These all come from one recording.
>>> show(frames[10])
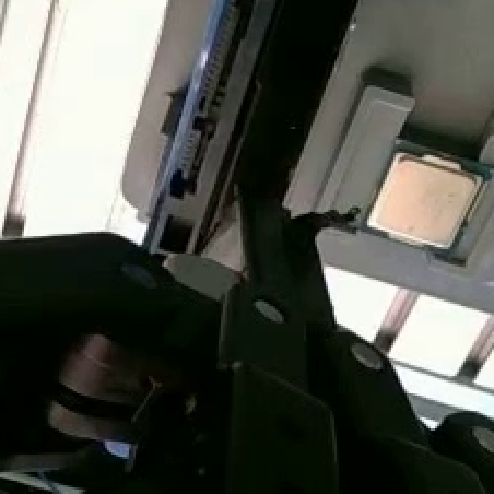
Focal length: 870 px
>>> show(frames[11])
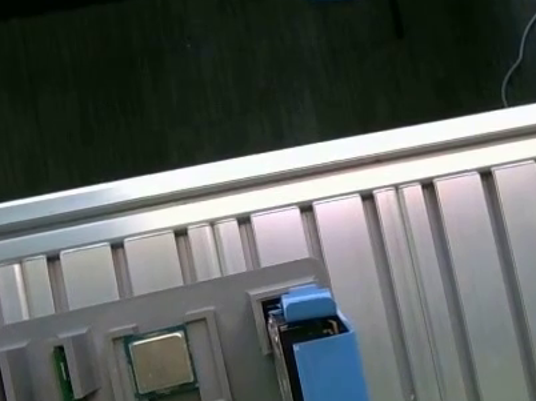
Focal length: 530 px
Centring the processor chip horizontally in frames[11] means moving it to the right.
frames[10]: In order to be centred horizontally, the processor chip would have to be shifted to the left.
